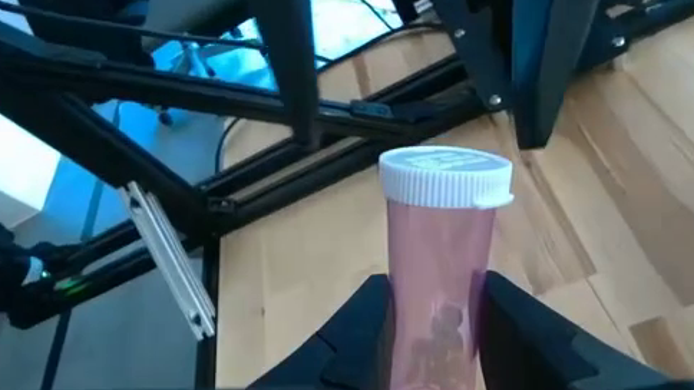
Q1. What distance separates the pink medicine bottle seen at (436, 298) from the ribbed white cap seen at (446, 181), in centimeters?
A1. The distance is about 2.6 centimeters.

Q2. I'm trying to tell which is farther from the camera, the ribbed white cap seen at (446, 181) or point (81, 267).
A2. Point (81, 267) is further away.

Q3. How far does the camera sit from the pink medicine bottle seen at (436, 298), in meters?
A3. Estimated at 0.094 meters.

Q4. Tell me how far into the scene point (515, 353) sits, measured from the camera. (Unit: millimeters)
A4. Point (515, 353) sits about 72 millimeters away.

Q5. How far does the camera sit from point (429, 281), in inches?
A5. About 3.7 inches from the camera.

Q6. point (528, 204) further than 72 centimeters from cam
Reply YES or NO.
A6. NO

